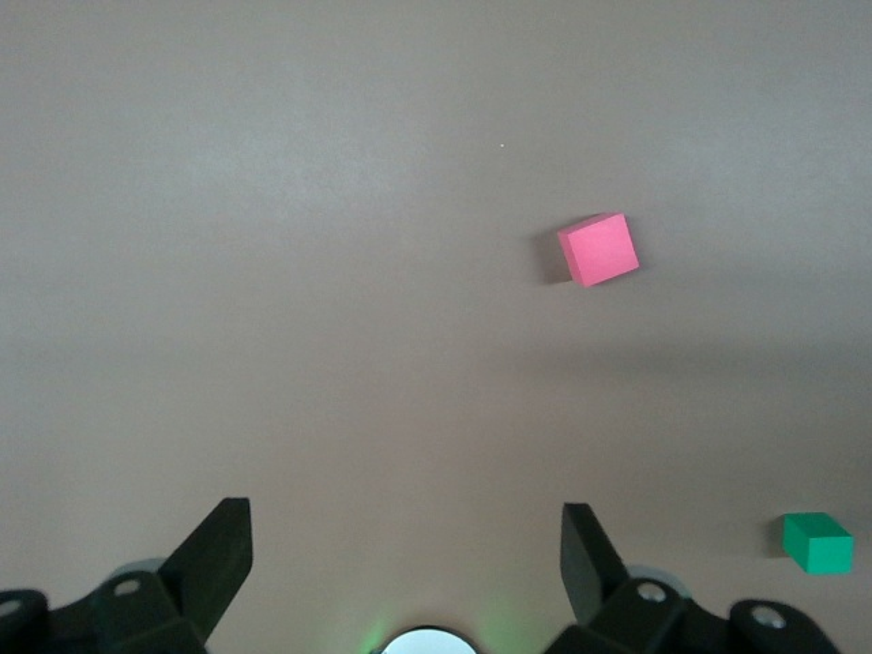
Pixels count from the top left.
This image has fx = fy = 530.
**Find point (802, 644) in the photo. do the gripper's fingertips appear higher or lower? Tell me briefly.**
The gripper's fingertips are higher in the photo.

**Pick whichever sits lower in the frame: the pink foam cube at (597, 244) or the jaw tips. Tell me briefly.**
The jaw tips are lower in the frame.

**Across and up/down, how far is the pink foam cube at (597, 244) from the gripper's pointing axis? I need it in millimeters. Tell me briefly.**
You'd move 171 mm to the right and 119 mm up.

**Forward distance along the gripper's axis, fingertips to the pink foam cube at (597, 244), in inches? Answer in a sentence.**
Only counting the approach direction, the pink foam cube at (597, 244) is forward of the fingertip plane by 15.4 in.

